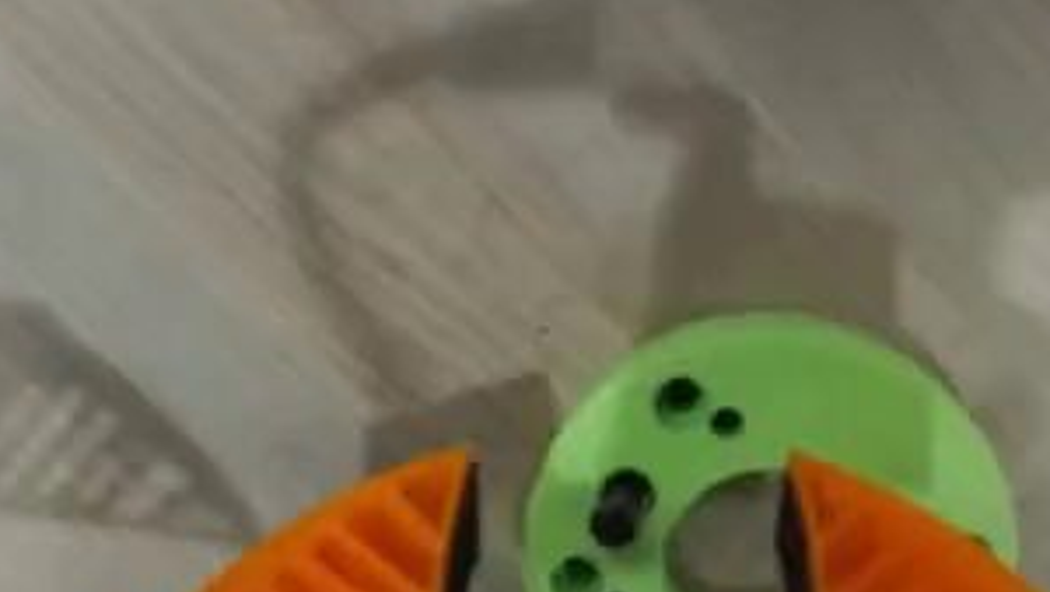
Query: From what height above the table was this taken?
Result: Roughly 235 mm
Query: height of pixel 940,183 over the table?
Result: Roughly 0 mm
